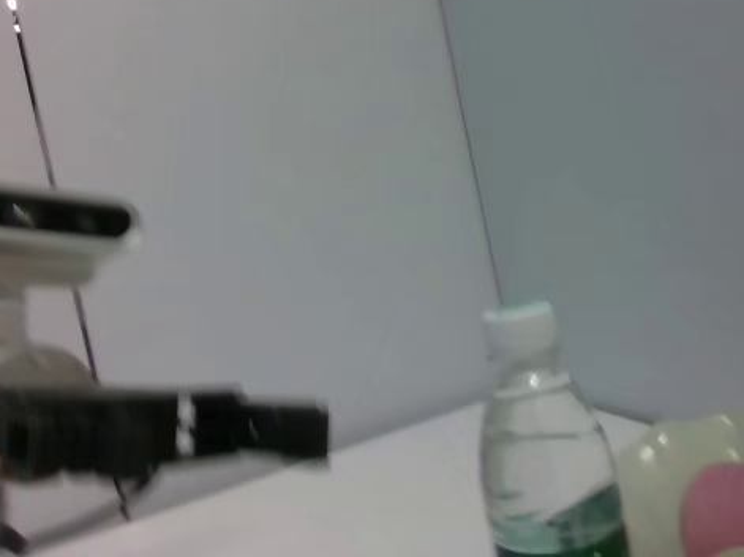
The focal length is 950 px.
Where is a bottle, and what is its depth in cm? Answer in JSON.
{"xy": [547, 463], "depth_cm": 39.9}
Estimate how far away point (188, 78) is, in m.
0.829
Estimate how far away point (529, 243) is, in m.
0.890
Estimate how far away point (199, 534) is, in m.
0.722
